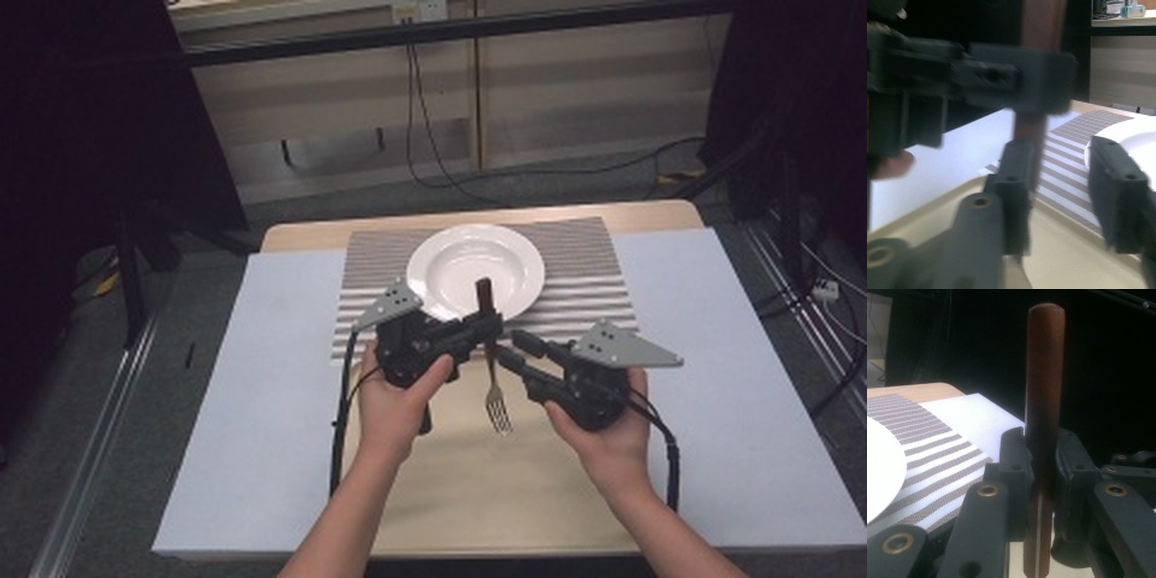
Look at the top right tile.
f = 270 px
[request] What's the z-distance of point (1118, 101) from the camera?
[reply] 159.5 centimetres
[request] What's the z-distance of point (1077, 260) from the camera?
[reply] 22.8 centimetres
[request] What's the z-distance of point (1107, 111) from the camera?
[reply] 52.1 centimetres
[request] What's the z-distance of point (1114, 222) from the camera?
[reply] 7.2 centimetres
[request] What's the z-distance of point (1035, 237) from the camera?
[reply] 26.0 centimetres
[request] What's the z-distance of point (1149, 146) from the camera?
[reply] 34.9 centimetres
